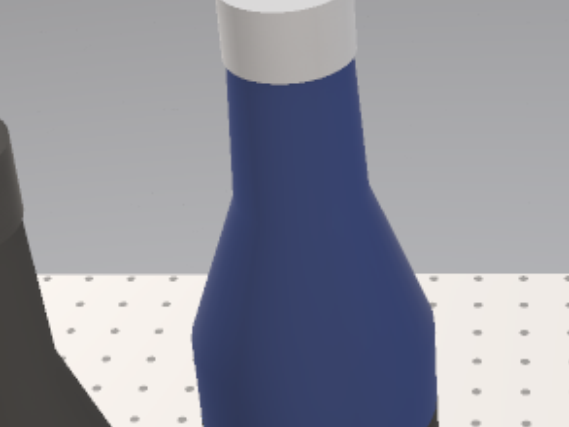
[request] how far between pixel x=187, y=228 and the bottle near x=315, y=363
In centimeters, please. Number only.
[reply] 191.0
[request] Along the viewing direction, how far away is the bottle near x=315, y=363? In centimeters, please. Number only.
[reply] 38.4
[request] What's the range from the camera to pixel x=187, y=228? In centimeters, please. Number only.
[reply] 229.0
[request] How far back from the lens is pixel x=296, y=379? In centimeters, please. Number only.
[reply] 38.6
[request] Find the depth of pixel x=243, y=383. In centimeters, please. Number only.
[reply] 39.1
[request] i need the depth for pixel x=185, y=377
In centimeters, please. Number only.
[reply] 62.0
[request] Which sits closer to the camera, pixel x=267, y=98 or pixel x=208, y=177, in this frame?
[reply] pixel x=267, y=98
